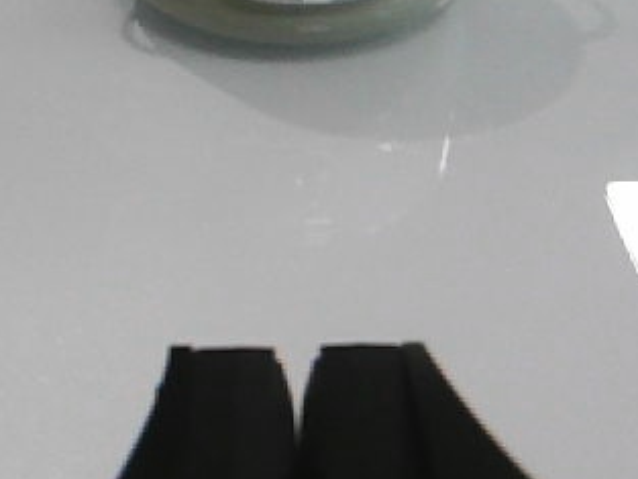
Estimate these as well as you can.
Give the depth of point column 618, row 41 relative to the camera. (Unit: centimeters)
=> approx. 66.0 cm
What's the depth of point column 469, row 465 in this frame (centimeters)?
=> approx. 9.6 cm
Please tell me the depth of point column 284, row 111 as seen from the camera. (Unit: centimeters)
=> approx. 58.0 cm
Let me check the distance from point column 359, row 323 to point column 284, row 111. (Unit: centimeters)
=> approx. 17.8 cm
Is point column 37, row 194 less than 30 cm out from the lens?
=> no
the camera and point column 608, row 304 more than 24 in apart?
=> no
